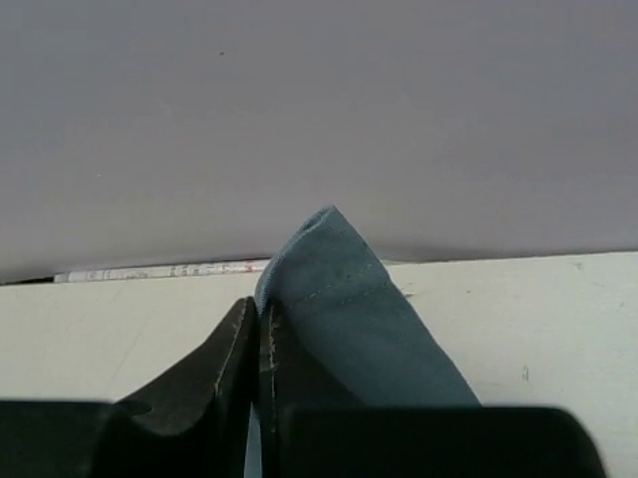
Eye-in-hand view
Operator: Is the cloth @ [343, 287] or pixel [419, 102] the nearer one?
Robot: the cloth @ [343, 287]
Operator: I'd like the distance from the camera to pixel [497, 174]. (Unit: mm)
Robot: about 263 millimeters
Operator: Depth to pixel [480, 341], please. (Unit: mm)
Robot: about 307 millimeters
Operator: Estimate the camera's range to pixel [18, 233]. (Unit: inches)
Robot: about 16.3 inches
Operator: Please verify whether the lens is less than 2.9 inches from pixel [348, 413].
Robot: yes
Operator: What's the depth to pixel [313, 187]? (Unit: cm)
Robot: about 29.5 centimeters
